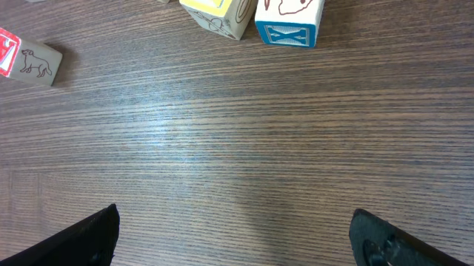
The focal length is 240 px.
> How far is the cube located at column 286, row 18 in front of your fingers, counting only the gripper's forward direction? No need to be exact. Don't use digits.
five centimetres
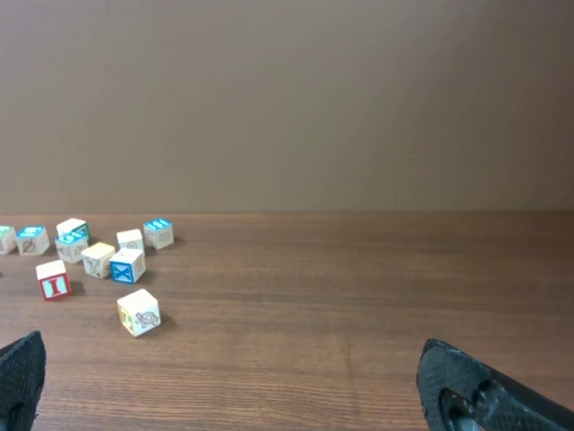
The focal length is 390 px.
> How far is the cream cube located at column 98, row 255 in front of your fingers, counting only the gripper's forward direction? No need to be exact. Don't use digits.
thirty-three centimetres
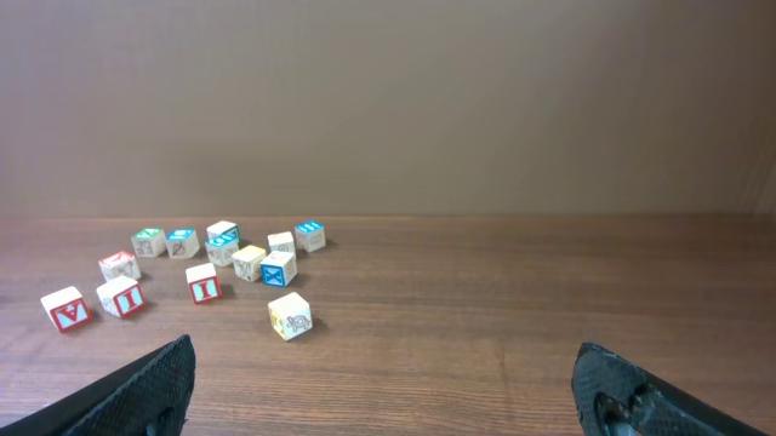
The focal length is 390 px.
> How far is the cream cube located at column 249, row 258 in front of your fingers, counting only the gripper's forward direction? No need to be exact. Don't use digits.
thirty-three centimetres
